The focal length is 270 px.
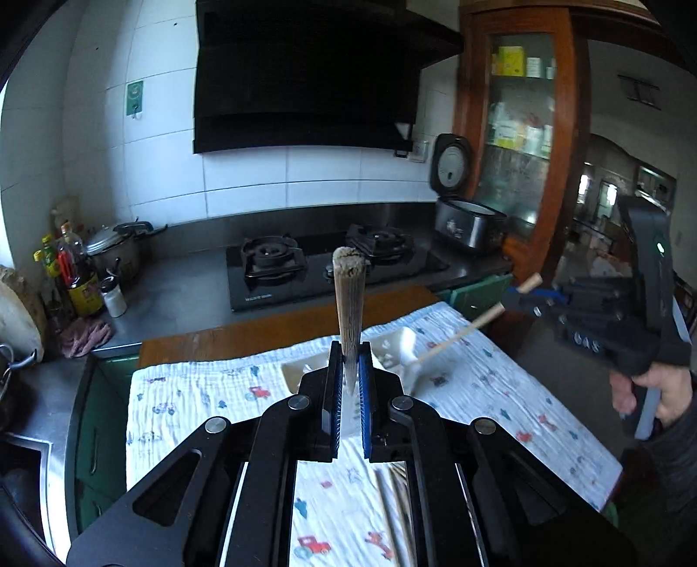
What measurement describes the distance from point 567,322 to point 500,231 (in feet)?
3.427

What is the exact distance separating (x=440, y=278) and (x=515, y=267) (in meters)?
0.477

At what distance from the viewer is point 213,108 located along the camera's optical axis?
0.658 m

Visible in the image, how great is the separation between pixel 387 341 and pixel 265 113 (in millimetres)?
862

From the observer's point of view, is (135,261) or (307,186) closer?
(135,261)

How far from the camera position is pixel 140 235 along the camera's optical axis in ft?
2.342

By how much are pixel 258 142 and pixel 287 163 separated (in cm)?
16.4

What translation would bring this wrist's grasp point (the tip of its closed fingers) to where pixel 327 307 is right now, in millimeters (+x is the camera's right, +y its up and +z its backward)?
(-62, -30, -543)

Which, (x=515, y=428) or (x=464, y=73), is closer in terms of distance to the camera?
(x=515, y=428)

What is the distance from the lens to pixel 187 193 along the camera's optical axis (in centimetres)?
83.9

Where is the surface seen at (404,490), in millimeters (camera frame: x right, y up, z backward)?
(72, -290, -285)

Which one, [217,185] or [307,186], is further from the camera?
[307,186]

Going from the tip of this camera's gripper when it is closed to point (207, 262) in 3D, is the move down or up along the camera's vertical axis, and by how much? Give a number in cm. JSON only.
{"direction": "up", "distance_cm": 10.3}

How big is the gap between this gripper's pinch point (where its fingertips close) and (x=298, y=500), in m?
0.301

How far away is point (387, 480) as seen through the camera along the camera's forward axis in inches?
11.88

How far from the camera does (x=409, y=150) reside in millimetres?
1082

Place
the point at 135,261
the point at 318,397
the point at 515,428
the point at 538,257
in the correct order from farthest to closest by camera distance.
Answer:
the point at 538,257
the point at 135,261
the point at 515,428
the point at 318,397

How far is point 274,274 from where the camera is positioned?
809 millimetres

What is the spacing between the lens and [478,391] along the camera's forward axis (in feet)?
1.467

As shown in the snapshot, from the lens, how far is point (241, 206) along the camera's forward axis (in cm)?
96.6

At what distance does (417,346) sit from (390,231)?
0.610 meters

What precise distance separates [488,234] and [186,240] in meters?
1.207

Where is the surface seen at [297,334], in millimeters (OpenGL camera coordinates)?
(-120, -116, -575)

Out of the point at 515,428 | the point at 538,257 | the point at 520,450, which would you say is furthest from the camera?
the point at 538,257

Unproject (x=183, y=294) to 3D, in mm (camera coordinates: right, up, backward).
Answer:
(-499, -36, -683)

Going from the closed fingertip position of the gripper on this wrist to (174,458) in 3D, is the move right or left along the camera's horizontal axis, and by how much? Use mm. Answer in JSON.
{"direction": "left", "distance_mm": 44}

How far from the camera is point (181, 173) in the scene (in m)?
0.789
